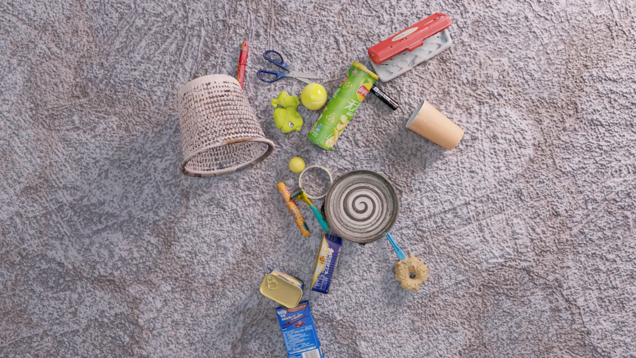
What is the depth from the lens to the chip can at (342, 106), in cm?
110.5
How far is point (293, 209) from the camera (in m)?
1.149
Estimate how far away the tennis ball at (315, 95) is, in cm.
112.5
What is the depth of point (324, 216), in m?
1.117
